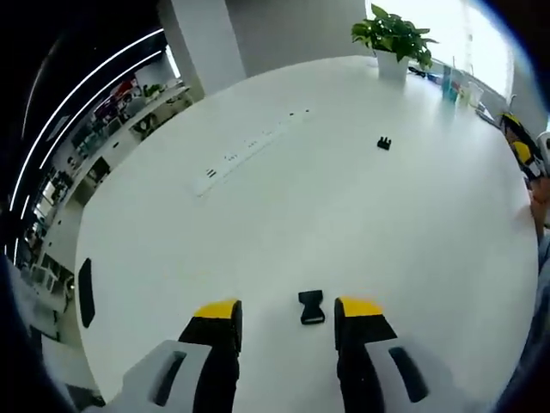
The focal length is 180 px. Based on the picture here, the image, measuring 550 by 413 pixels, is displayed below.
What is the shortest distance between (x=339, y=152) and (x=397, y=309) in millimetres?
207

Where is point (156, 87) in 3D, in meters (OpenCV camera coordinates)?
(-2.756, -2.787, 2.480)

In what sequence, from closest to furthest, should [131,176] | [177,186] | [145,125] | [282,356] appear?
[282,356] → [177,186] → [131,176] → [145,125]

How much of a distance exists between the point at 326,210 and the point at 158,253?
8.57 inches

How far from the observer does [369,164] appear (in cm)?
21.4

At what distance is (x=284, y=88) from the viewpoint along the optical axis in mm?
456

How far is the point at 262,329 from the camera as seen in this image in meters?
0.131

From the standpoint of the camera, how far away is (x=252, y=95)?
0.470 metres

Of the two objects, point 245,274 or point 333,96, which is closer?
point 245,274

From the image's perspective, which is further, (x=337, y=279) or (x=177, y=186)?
(x=177, y=186)

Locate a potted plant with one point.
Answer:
[394, 39]

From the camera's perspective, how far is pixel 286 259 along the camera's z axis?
16.5cm

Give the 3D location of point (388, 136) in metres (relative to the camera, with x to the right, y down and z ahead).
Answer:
(0.173, -0.131, 0.246)

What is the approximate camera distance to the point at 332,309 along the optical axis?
132mm

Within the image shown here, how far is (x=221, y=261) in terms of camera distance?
0.176 metres

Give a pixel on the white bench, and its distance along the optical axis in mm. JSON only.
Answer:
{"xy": [284, 224], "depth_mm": 187}

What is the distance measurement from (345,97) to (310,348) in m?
0.477

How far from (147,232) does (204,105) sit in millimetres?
531

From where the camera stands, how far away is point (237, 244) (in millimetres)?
184
